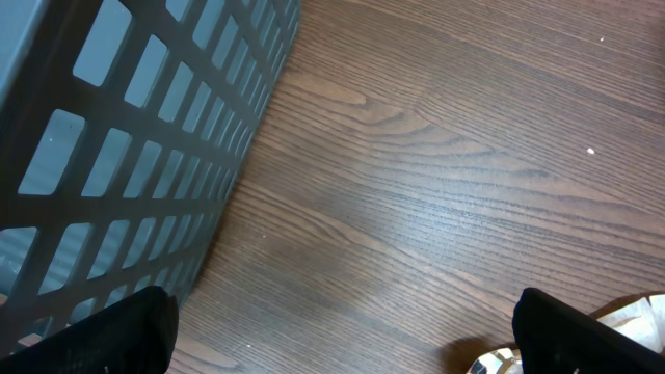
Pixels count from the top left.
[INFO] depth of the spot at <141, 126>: 0.135 metres
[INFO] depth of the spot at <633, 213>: 0.314 metres
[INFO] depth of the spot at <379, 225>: 0.324 metres
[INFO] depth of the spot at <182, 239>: 0.228 metres
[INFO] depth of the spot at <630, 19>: 0.328 metres
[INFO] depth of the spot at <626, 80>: 0.323 metres
